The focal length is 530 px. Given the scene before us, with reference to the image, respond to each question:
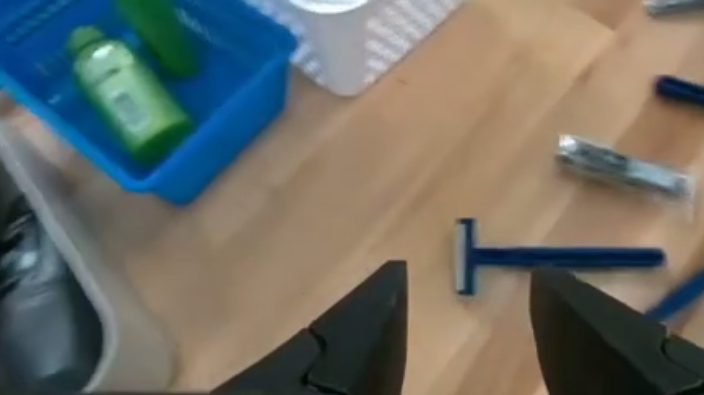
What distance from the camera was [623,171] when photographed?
28.4 cm

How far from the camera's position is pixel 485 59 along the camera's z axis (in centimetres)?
33.5

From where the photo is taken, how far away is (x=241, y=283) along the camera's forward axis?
29.0cm

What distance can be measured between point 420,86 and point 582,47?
11.3cm

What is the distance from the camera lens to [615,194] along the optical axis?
0.945 ft

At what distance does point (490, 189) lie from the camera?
0.297 meters

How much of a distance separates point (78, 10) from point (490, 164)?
0.265 metres

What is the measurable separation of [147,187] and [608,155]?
0.243 meters

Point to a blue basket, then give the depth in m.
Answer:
(226,106), 0.269 m

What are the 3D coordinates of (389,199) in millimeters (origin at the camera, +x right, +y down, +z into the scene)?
(22, 1, 301)

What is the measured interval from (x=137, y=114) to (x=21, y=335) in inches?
4.85

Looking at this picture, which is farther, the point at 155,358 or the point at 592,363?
the point at 155,358

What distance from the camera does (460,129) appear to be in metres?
0.315

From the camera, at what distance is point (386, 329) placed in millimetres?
77

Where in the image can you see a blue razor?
(550, 257)

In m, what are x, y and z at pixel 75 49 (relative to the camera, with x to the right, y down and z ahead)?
(-0.163, -0.088, 0.339)

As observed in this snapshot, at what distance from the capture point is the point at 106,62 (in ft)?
1.041

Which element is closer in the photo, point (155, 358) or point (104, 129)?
point (155, 358)
